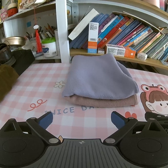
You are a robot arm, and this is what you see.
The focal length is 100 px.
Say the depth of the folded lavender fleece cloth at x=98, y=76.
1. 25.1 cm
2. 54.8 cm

1

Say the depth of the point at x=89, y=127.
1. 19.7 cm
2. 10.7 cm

1

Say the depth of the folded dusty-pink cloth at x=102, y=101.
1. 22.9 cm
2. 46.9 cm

1

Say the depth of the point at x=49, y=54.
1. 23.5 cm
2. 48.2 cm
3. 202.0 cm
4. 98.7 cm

2

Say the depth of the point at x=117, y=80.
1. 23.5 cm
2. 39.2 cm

1

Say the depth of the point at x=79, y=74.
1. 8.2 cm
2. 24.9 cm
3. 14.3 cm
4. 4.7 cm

2

